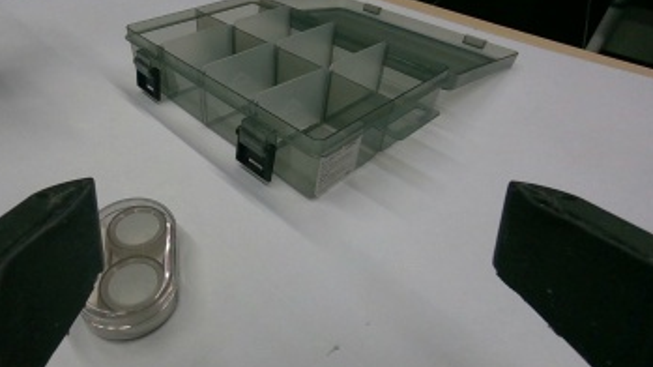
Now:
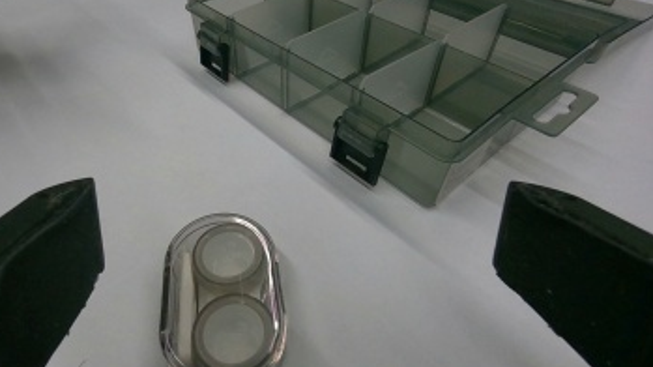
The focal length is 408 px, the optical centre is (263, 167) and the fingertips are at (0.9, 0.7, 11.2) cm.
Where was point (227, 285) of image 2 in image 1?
[133, 250]
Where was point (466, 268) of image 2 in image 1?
[333, 244]
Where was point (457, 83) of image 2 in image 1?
[350, 105]
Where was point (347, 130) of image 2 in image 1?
[245, 136]
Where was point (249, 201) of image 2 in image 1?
[164, 192]
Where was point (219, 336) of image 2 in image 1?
[122, 286]
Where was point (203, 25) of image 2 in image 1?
[138, 52]
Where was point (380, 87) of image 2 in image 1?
[273, 102]
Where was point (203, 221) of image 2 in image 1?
[119, 204]
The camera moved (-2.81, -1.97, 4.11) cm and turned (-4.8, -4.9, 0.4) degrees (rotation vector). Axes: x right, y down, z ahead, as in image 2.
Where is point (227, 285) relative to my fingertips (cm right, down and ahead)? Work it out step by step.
In image 1: (133, 250)
Lens distortion: small
With the camera's turn undone = (133, 250) rotated by (4.8, 4.9, -0.4) degrees = (172, 214)
Disparity in y = 214 - 285 = -71 px
Pixels from centre = 214 - 167 = 47 px
Depth = (focal length · move down - pixels from centre · move ahead) / disparity = (408 · (-1.97) - 47 · 4.11) / (-71) = (-803.76 - 193.17) / (-71) = -996.93 / (-71) = 14.0 cm
Right of the camera = (x - centre x) · depth / focal length = (227 - 263) · 14.0 / 408 = -1.2 cm
Down from the camera = (y - centre y) · depth / focal length = (285 - 167) · 14.0 / 408 = 4.0 cm
From the fingertips = (right, down, depth) - fingertips = (-1.2, 4.0, 14.0) - (0.9, 0.7, 11.2) = (-2.1, 3.3, 2.8) cm
Would closing now pinch that exact spot? no
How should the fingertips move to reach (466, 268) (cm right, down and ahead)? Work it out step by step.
In image 1: (333, 244)
Lens distortion: small
With the camera's turn undone = (333, 244) rotated by (4.8, 4.9, -0.4) degrees = (369, 210)
Disparity in x = 369 - 466 = -97 px
Pixels from centre = 369 - 263 = 106 px
Depth = (focal length · move right - pixels from centre · move ahead) / disparity = (408 · (-2.81) - 106 · 4.11) / (-97) = (-1146.48 - 435.66) / (-97) = -1582.14 / (-97) = 16.3 cm
Right of the camera = (x - centre x) · depth / focal length = (466 - 263) · 16.3 / 408 = 8.1 cm
Down from the camera = (y - centre y) · depth / focal length = (268 - 167) · 16.3 / 408 = 4.0 cm
From the fingertips = (right, down, depth) - fingertips = (8.1, 4.0, 16.3) - (0.9, 0.7, 11.2) = (7.2, 3.3, 5.1) cm
Would closing now pinch that exact spot? no
